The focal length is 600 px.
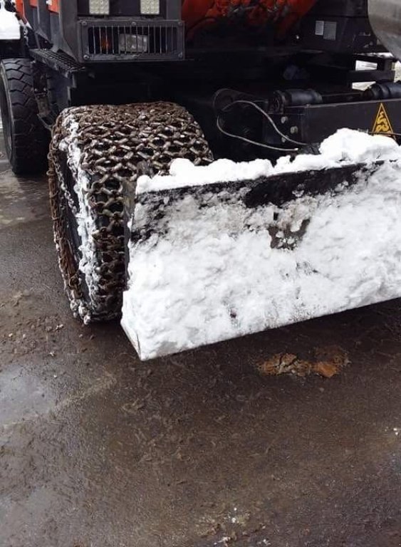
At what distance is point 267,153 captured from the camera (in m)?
3.71

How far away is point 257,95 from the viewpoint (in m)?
3.66

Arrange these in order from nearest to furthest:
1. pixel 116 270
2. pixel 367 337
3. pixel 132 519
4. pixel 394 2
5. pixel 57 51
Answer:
pixel 394 2
pixel 132 519
pixel 116 270
pixel 367 337
pixel 57 51

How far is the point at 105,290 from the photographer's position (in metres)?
2.88

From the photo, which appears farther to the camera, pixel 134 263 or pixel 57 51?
pixel 57 51

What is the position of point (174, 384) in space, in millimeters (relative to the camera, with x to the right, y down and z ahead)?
(-128, 557, 3021)

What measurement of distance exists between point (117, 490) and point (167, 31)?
7.03 ft

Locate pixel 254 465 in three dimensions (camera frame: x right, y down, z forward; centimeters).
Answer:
(23, 80, 253)

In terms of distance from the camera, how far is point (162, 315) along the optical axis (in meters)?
2.39

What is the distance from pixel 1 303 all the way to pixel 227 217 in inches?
75.8

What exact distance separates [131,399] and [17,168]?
12.9ft

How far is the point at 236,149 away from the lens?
377cm

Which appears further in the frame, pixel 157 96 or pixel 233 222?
pixel 157 96

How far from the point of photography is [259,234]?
2.59m

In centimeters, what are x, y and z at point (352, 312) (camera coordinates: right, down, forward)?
(92, 23, 364)

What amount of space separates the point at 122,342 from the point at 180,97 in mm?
1631

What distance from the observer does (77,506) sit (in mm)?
2348

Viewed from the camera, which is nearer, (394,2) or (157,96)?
(394,2)

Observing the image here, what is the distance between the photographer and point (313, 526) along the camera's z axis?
7.37ft

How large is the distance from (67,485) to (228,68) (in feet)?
9.29

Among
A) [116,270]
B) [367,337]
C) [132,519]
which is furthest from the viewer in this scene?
[367,337]

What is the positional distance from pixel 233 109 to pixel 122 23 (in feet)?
2.96

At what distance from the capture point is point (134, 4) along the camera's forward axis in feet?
9.52
